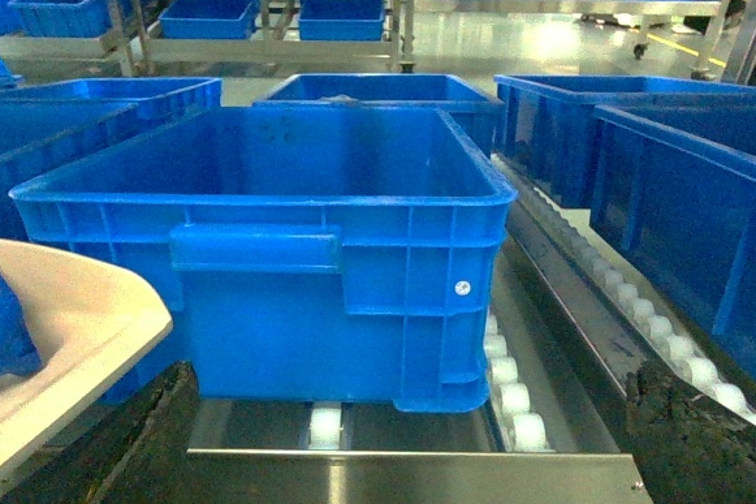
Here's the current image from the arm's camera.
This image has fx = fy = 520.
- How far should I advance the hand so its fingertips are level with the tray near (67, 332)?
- 17.7cm.
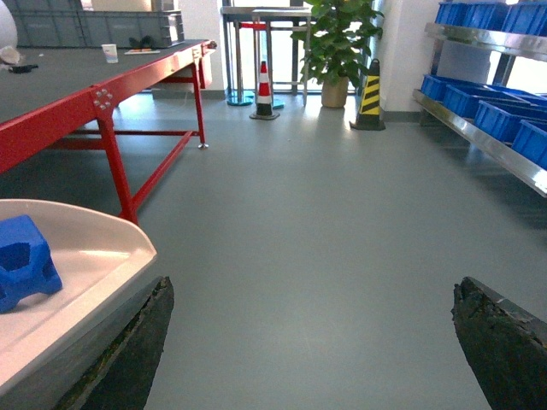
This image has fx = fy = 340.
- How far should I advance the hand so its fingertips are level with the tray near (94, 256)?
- 16.3cm.
